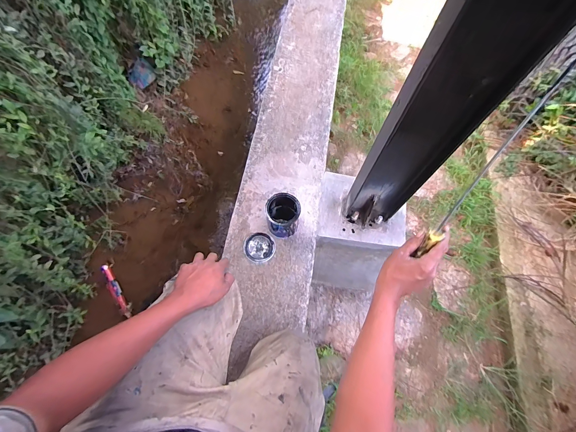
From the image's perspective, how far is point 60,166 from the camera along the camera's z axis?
133.2 cm

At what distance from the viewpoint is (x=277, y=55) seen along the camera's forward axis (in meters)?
1.31

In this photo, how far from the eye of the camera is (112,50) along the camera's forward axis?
1.67m

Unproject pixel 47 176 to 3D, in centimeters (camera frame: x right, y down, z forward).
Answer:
(-106.4, -17.4, 125.9)

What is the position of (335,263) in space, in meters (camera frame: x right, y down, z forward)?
(0.205, 0.206, 1.227)

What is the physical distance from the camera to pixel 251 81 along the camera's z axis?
2236mm

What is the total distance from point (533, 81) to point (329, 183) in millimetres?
1654

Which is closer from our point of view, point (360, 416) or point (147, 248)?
point (360, 416)

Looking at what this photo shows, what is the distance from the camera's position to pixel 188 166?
1.86 meters

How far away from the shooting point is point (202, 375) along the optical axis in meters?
0.52

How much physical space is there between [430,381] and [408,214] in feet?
2.88

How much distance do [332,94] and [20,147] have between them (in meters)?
1.30

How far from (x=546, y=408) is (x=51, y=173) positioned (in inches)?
102.10

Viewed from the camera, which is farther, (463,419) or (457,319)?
(457,319)

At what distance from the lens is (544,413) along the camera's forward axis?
136.9 centimetres

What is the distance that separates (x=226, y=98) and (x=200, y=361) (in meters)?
1.99

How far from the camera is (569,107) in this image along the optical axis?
1.63 m

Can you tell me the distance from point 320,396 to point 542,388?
1.44m

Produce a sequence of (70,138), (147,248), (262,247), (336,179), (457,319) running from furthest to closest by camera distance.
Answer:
(147,248) > (457,319) > (70,138) > (336,179) > (262,247)

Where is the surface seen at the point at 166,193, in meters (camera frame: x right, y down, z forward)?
(-0.762, -0.143, 1.781)

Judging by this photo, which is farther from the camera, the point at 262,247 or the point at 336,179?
the point at 336,179

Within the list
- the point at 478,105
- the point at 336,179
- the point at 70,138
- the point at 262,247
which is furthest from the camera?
the point at 70,138

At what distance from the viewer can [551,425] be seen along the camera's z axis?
1356 millimetres
